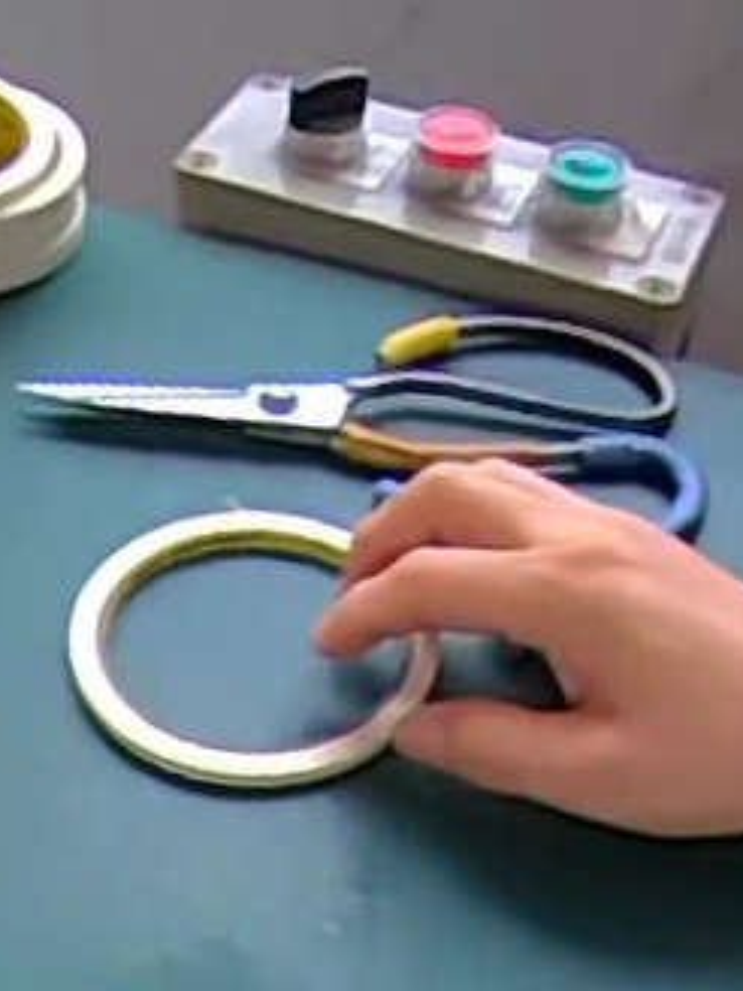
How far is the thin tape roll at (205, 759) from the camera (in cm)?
48.0
